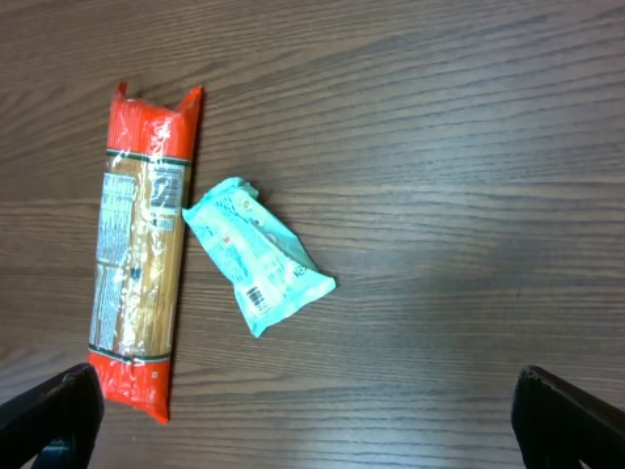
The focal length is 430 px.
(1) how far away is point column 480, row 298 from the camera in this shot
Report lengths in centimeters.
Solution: The depth is 33.1 centimeters.
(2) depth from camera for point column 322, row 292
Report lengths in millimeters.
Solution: Approximately 354 millimeters.
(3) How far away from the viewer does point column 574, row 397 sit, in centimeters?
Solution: Approximately 7.6 centimeters.
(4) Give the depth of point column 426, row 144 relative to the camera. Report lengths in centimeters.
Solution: Close to 33.8 centimeters.
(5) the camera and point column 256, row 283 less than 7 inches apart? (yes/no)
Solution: no
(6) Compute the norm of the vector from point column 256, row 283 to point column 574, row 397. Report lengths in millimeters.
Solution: They're about 295 millimeters apart.
